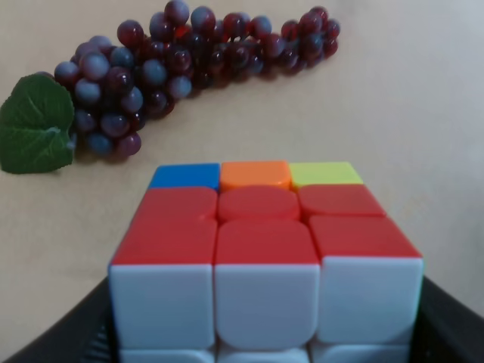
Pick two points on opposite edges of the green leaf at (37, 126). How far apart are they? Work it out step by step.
True size ≈ 6.5 cm
Endpoints: (37, 73), (37, 172)
Size in the image = 172 - 73 = 99 px
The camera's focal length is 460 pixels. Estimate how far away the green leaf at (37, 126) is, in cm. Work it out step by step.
Distance from the camera = focal length × true size / size in the image = 460 × 6.5 / 99 = 30.2 cm
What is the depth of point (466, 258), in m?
0.349
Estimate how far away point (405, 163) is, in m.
0.379
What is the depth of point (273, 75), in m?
0.394
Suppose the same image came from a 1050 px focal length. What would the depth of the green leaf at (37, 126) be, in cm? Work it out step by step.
Distance from the camera = focal length × true size / size in the image = 1050 × 6.5 / 99 = 68.9 cm
